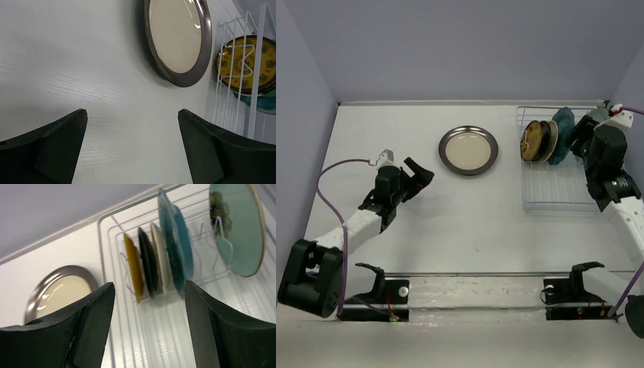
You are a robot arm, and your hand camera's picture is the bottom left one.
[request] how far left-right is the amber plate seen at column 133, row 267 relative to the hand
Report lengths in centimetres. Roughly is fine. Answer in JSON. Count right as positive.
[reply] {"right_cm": -3}
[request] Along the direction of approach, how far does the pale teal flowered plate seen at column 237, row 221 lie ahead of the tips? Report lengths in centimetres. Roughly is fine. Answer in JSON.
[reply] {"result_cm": 19}
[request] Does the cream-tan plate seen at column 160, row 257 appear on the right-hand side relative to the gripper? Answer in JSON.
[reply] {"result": true}
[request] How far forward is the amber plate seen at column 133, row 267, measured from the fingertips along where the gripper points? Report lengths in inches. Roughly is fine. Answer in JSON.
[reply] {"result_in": 5}
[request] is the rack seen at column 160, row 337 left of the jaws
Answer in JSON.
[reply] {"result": false}
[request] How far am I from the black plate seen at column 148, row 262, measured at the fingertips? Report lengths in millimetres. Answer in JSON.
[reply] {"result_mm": 180}
